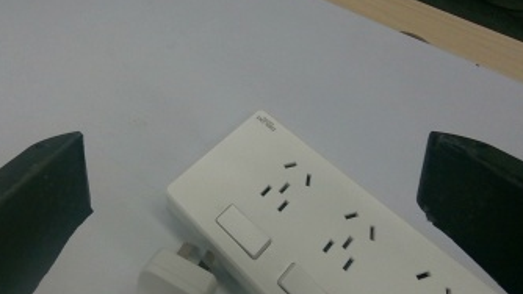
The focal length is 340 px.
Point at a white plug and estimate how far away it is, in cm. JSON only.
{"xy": [177, 285], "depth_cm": 15.4}
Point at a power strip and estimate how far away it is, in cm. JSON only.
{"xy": [321, 250], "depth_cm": 17.8}
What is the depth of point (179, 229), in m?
0.206
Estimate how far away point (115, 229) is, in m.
0.204
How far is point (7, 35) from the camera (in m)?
0.295
